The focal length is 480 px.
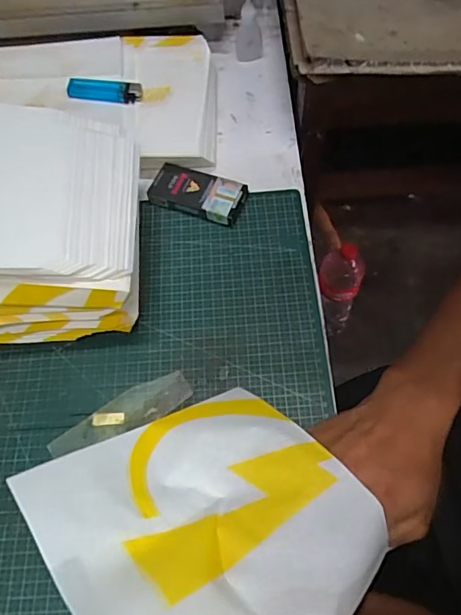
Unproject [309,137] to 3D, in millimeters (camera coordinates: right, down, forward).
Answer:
(94, -202, 576)

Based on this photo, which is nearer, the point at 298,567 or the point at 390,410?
the point at 298,567

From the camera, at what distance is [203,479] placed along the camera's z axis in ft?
1.008

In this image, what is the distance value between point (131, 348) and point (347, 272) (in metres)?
0.610

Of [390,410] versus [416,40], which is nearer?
[390,410]

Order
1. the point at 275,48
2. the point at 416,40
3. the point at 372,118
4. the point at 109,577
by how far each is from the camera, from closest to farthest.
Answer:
the point at 109,577 < the point at 416,40 < the point at 372,118 < the point at 275,48

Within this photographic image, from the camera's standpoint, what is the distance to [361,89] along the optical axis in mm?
495

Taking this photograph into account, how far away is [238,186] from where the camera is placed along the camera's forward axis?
502 millimetres

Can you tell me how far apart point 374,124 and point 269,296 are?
26.1 centimetres

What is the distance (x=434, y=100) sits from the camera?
52.9 cm

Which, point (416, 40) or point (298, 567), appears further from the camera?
point (416, 40)

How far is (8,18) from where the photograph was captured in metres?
0.605

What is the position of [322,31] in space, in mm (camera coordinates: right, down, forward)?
(90, -271, 478)

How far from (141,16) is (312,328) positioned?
0.449 meters

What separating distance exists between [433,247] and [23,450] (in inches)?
42.73

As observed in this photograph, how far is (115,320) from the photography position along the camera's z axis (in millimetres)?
431

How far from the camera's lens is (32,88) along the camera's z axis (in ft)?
1.852

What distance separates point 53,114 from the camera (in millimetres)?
445

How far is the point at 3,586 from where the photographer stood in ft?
1.185

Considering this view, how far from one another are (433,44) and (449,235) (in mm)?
807

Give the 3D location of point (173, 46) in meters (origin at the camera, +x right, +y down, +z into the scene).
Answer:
(-0.068, -0.312, 0.581)

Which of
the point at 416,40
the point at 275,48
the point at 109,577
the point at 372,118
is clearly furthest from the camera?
the point at 275,48

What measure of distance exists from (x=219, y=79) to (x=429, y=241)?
80.8cm
